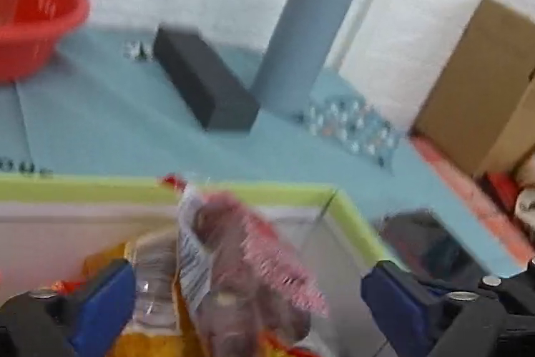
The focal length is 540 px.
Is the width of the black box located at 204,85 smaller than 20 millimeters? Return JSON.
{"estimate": false}
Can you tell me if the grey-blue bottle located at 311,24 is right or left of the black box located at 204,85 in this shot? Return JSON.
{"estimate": "right"}
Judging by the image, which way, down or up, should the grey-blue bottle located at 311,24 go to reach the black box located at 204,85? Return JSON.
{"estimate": "down"}
